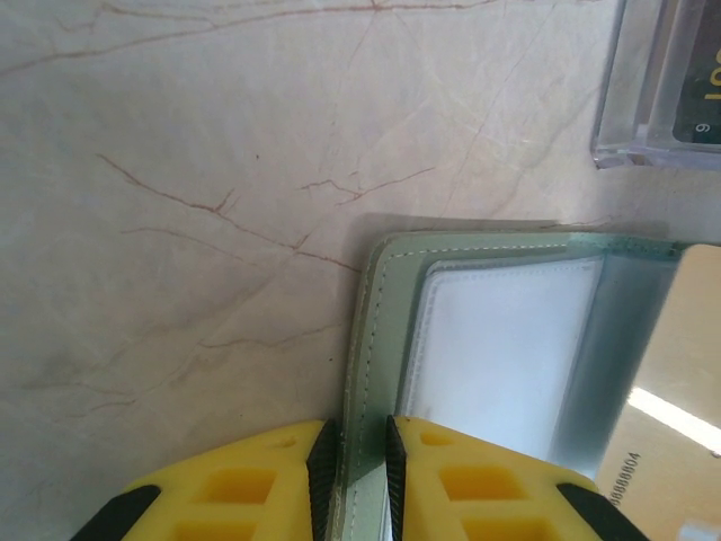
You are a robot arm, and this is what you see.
Query: Suppose the black credit card seen at 696,124 stays put and the gripper edges right from the camera's view. Does the gap between them shrink?
Result: Yes
Query: Dragging the black credit card seen at 696,124 to the right in the image: toward the centre or away from the centre?
Result: Away from the centre
